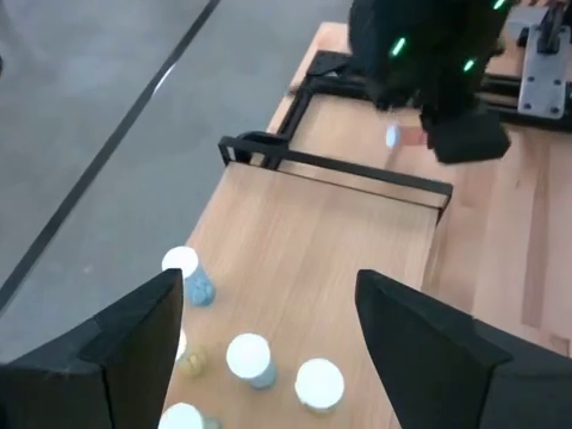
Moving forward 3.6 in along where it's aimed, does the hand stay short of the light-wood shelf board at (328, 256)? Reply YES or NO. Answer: YES
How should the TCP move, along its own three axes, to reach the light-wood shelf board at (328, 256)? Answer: 2.6 in to the right, 3.3 in down, 7.5 in forward
